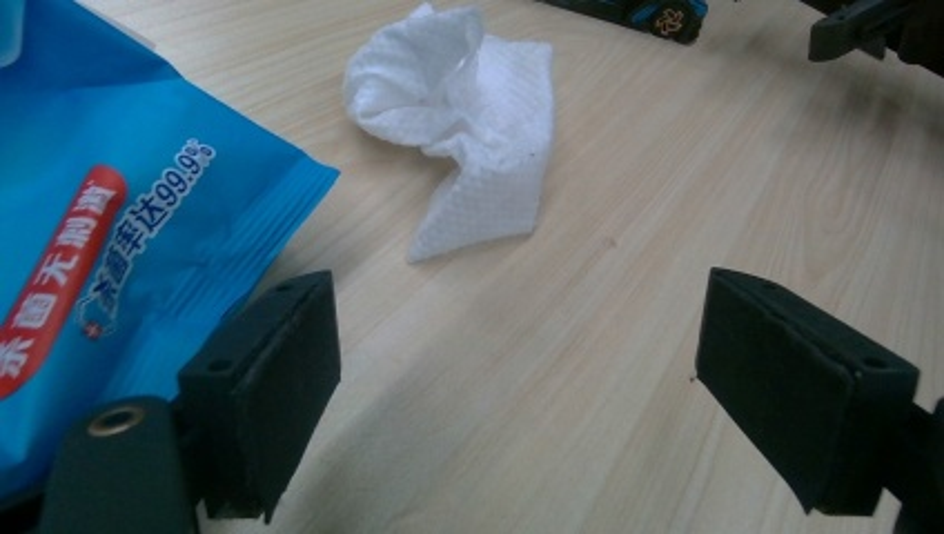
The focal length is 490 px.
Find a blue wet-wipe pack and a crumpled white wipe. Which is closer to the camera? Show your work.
Blue wet-wipe pack: at (101, 243), depth ≈ 9.2 cm
Crumpled white wipe: at (464, 110), depth ≈ 17.6 cm
Comparison: 9.2 < 17.6
Closer: blue wet-wipe pack
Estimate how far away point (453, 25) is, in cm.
16.3
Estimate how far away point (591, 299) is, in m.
0.18
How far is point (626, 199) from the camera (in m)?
0.22
